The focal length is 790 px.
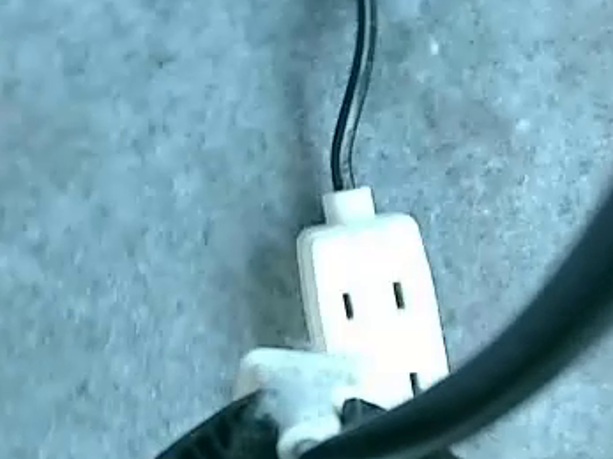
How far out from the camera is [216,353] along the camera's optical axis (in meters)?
0.197

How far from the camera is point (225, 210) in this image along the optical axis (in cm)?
19.4

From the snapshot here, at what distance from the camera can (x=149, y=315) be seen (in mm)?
193

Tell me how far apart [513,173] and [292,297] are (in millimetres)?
65

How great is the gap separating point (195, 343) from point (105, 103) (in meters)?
0.060

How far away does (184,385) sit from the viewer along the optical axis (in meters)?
0.196

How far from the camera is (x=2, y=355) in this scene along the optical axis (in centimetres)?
18.9

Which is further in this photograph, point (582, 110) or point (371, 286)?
point (582, 110)

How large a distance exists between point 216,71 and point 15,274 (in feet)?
0.215

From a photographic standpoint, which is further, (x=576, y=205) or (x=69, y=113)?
(x=576, y=205)

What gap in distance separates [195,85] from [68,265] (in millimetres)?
51

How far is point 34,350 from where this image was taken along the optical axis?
0.190 meters

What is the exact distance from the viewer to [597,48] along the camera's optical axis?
0.204 metres

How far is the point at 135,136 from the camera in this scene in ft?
0.620

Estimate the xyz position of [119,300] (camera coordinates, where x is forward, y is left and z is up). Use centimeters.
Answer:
(19.2, 4.4, -1.7)

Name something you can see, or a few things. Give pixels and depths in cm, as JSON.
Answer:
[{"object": "carried plug", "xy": [292, 396], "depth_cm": 12.3}, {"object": "carpet", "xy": [46, 189], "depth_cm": 18.7}, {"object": "lone socket", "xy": [371, 299], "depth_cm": 18.2}]

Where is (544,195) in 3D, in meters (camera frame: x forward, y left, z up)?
(0.206, -0.063, 0.009)
